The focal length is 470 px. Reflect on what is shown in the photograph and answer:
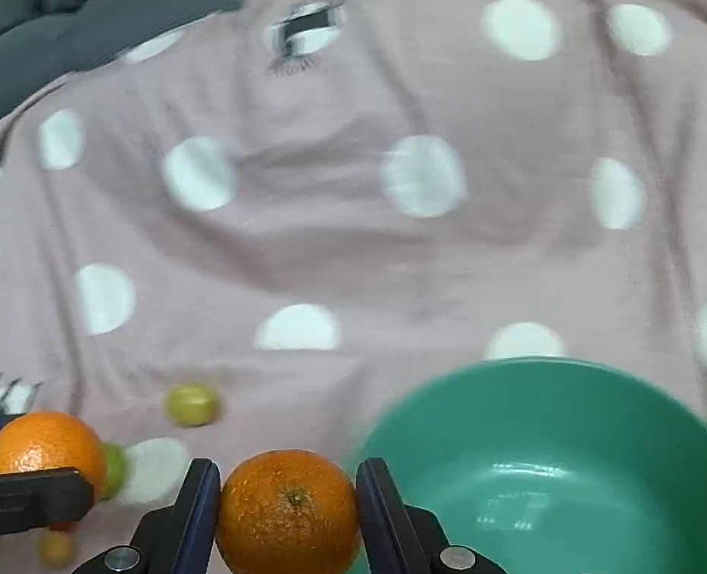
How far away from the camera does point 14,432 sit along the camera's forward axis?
12.0 centimetres

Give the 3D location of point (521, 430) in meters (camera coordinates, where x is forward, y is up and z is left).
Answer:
(0.264, -0.084, -0.105)

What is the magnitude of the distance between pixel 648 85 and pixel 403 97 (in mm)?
260

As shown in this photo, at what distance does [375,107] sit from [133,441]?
351 millimetres

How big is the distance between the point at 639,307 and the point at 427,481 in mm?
274

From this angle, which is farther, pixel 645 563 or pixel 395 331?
pixel 395 331

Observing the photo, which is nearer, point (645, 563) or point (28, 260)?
point (645, 563)

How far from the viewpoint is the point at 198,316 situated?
41.9 centimetres

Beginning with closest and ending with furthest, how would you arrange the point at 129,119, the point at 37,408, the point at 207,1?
the point at 37,408 < the point at 129,119 < the point at 207,1

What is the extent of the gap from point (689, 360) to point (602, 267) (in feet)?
0.400

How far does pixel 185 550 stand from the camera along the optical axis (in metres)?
0.074

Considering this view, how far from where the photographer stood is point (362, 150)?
0.395 meters

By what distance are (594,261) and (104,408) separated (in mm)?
481

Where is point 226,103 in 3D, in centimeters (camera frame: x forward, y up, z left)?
(40.2, 17.5, 11.2)

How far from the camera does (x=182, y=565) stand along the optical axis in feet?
0.230

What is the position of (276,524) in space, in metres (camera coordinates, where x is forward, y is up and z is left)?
(0.100, -0.056, 0.017)

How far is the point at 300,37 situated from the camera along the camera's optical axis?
396 mm

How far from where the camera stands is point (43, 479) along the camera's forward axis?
107mm

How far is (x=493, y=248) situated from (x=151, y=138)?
0.341 metres

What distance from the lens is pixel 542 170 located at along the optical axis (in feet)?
1.301

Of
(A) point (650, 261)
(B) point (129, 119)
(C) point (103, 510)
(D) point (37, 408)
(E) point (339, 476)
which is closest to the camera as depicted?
(E) point (339, 476)

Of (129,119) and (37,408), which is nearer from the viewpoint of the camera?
(37,408)

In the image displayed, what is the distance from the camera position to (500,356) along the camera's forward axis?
39.6 cm
